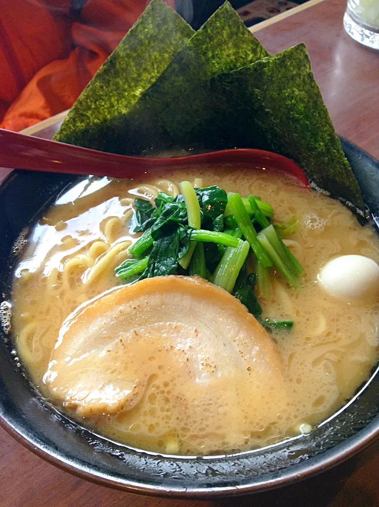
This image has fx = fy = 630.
**How far back from the chashu pork slice at pixel (168, 360) is the spot at (268, 190) along the optical axis? Answer in inches.**
Around 2.7 inches, I think.

**How far back from the spot at (284, 97) is the spot at (372, 75) along the optical axis? Answer in inches.**
Around 3.8 inches, I think.

**How far back from the nori sheet at pixel (269, 120) is the spot at (324, 68) along the optical axis? Answer in inches.**
Around 3.6 inches, I think.

**distance the chashu pork slice at pixel (168, 360) and the nori sheet at pixel (269, 120)
Answer in inches.**
About 5.4 inches, straight-line.

**The spot at (324, 68) is how far from the spot at (284, 97)? Answer in inches.**
I get 4.8 inches.

**Checking: how far is the spot at (268, 190) from the spot at (372, 75)? Answer in inches.**
Somewhere around 5.2 inches.

